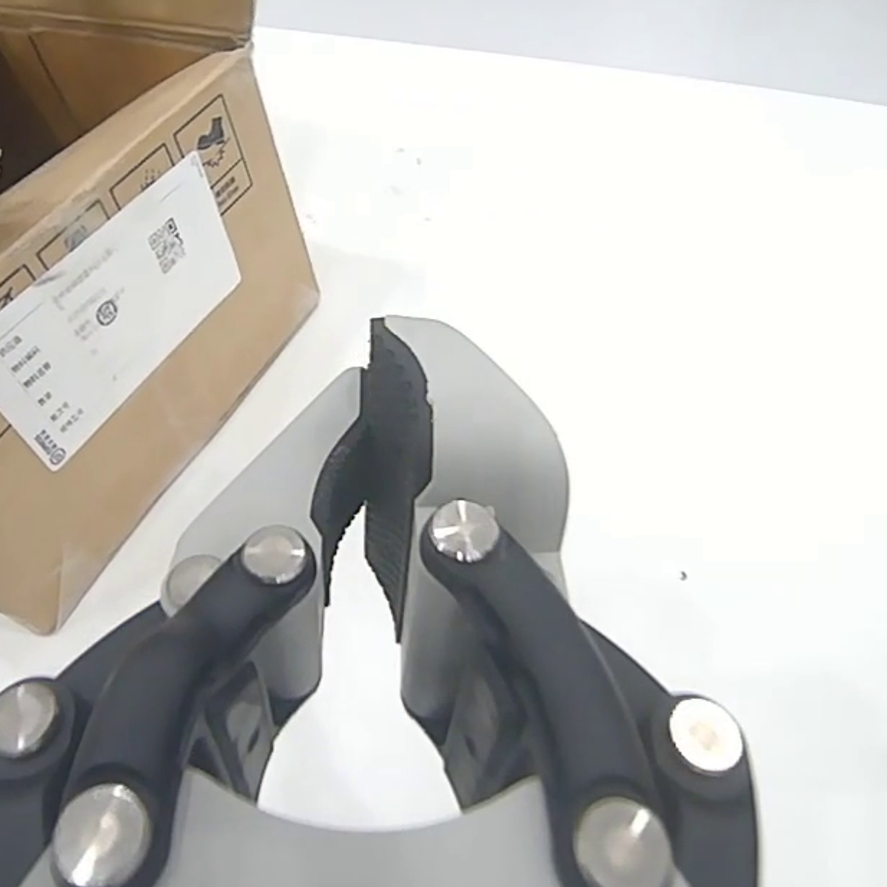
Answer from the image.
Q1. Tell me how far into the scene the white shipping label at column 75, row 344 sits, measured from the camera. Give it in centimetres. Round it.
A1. 27 centimetres

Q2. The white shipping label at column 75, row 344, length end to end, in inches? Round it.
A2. 5 inches

